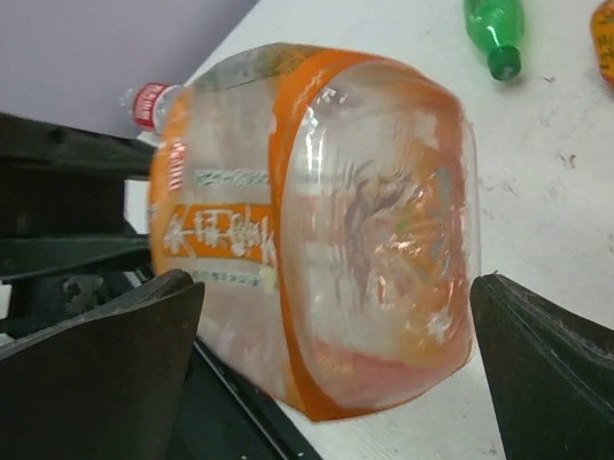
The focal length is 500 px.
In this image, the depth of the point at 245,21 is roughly 29.0 inches.
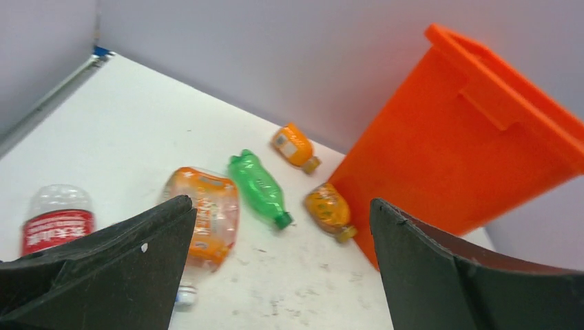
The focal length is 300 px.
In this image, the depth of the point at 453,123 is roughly 16.7 inches.
